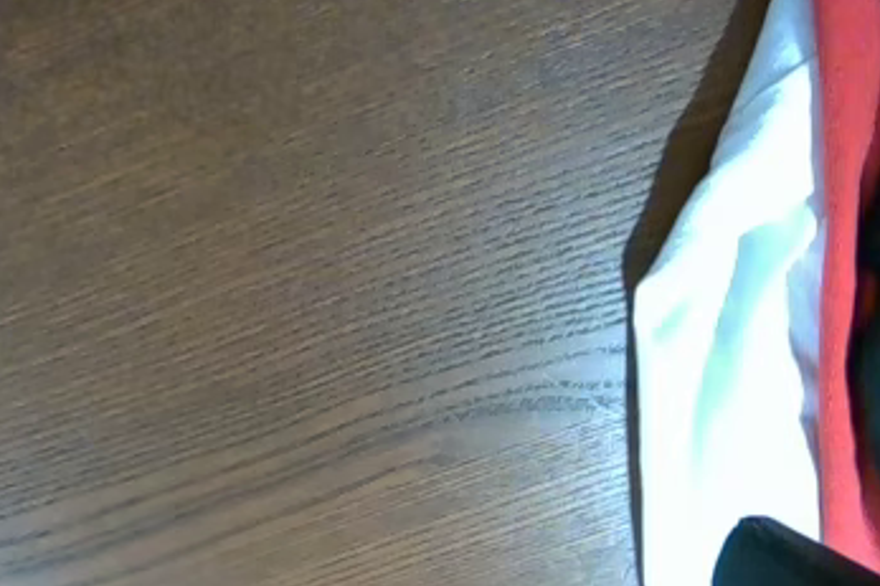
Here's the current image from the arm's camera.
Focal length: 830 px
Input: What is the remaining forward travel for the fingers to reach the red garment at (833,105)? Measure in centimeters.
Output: 11.2
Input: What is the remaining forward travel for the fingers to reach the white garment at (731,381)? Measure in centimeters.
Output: 11.5
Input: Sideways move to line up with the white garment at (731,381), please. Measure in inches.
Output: right by 4.2
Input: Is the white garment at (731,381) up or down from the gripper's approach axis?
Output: down
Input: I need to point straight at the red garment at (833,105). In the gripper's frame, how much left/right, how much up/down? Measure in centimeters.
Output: right by 11.4 and up by 2.5
